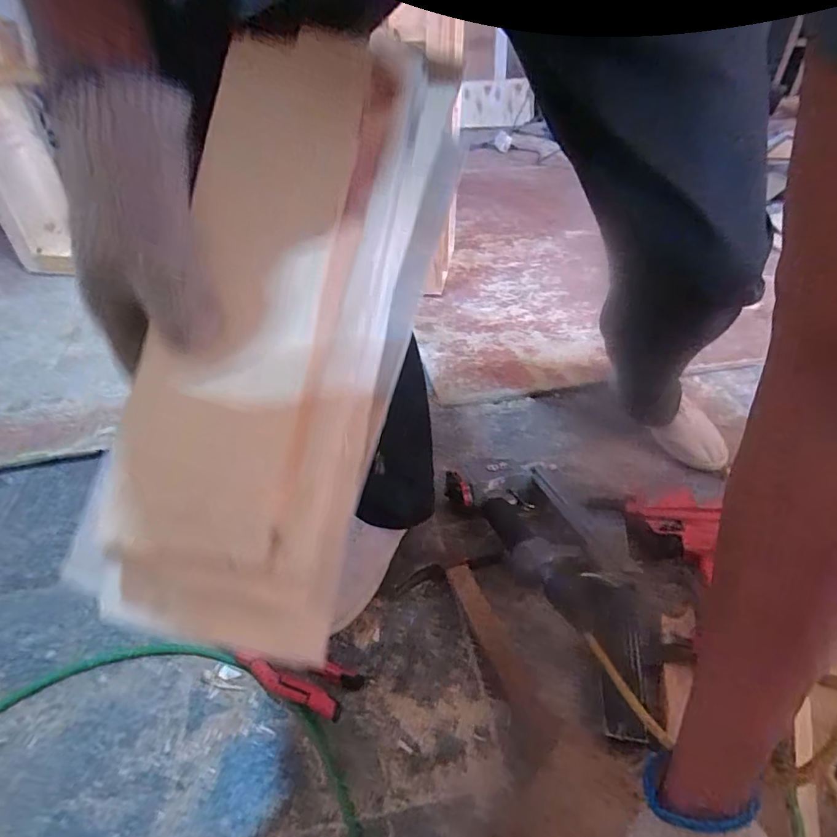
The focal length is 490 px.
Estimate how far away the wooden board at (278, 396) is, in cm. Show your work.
Endpoints: (353, 39), (186, 639)
Real size ≈ 32.1 cm
Apparent size = √((353 - 186)² + (639 - 39)²) = 623 px
Depth = focal length · real size / apparent size = 490 · 32.1 / 623 = 25.2 cm
